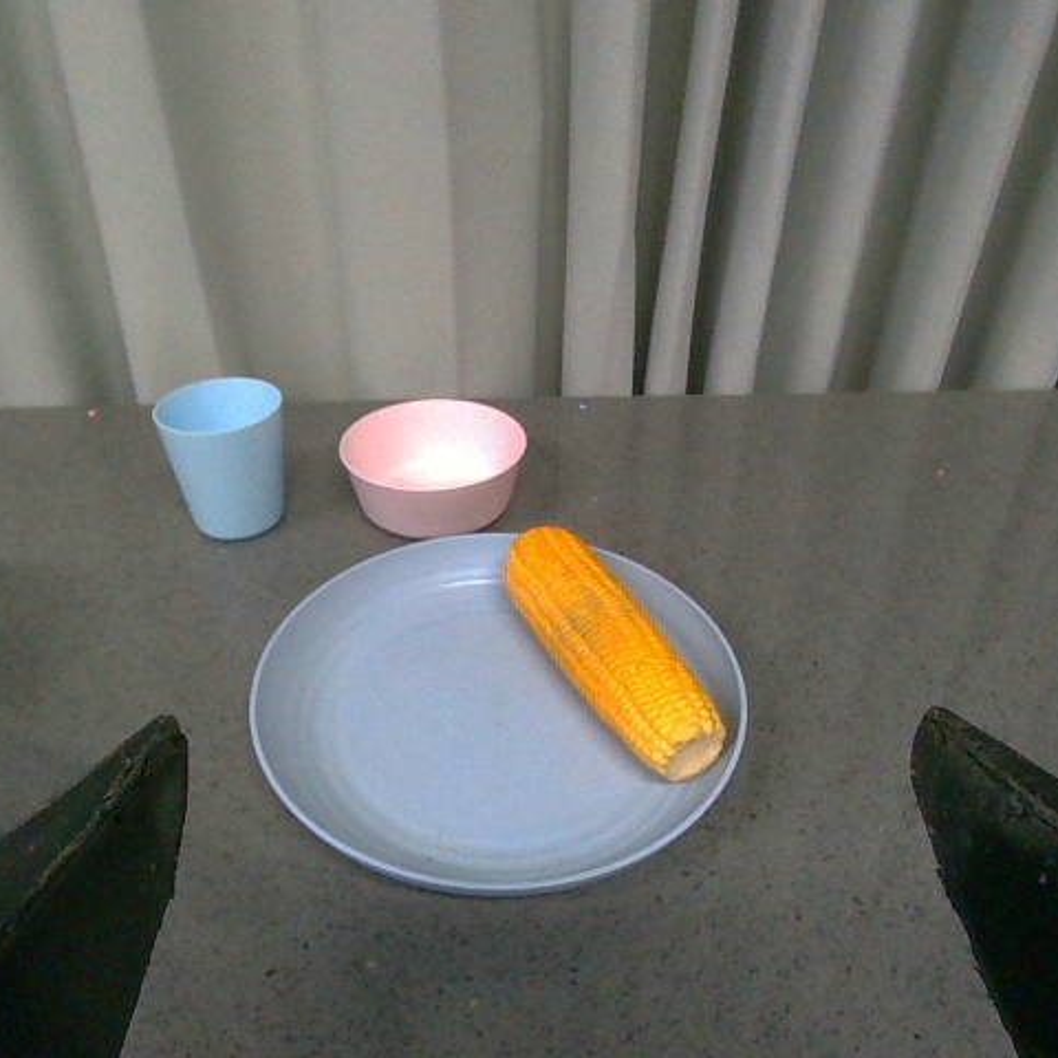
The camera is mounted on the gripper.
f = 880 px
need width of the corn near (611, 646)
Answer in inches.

1.8

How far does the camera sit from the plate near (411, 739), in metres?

0.406

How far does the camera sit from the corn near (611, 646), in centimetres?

39.7

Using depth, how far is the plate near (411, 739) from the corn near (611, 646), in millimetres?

102

